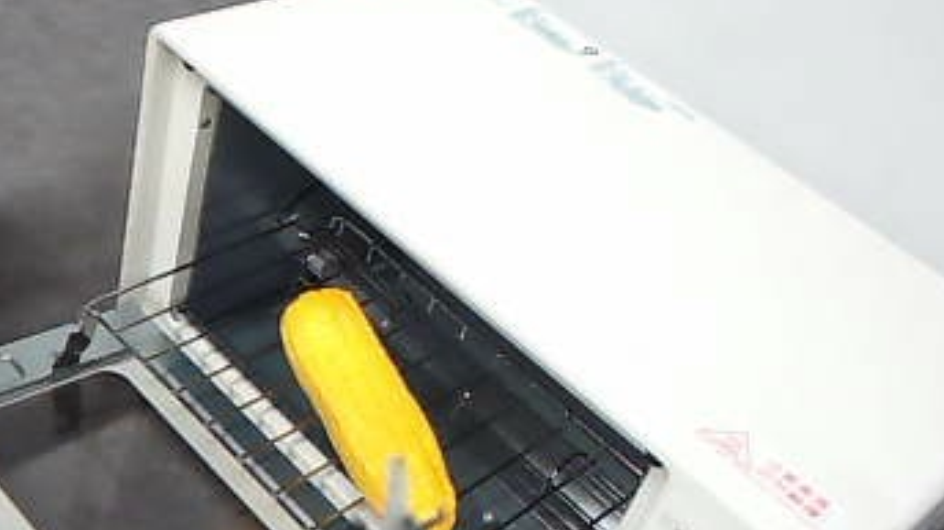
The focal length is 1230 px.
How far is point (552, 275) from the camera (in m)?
0.476
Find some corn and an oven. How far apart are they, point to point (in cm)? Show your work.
Corn: at (369, 402), depth: about 52.2 cm
Oven: at (640, 212), depth: about 52.4 cm
Offset across the image: about 14.0 cm
Depth offset = 52.4 - 52.2 = 0.2 cm
Total distance = sqrt(offset across the image^2 + depth offset^2) = sqrt(14.0^2 + 0.2^2) = 14.0 cm
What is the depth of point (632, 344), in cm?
45.6
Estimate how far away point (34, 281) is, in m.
0.693
